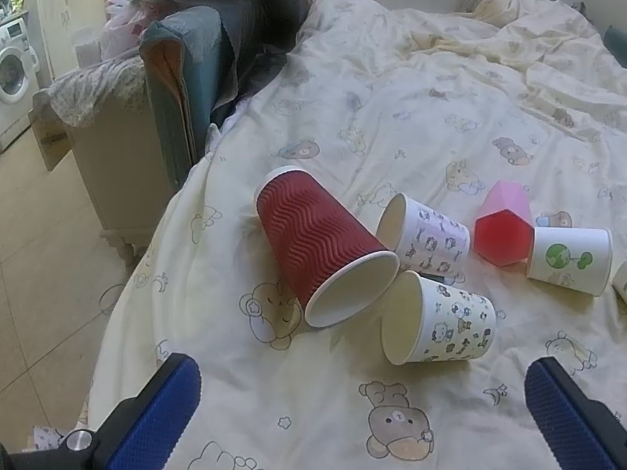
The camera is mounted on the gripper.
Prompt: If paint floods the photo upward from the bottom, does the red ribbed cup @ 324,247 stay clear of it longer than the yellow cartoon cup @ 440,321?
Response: Yes

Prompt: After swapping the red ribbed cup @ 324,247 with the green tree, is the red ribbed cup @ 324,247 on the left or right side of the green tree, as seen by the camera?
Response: Right

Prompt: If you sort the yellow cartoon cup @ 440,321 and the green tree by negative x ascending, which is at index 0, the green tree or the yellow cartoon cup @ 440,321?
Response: The green tree

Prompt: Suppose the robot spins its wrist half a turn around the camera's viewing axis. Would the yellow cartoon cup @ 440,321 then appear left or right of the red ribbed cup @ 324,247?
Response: Left

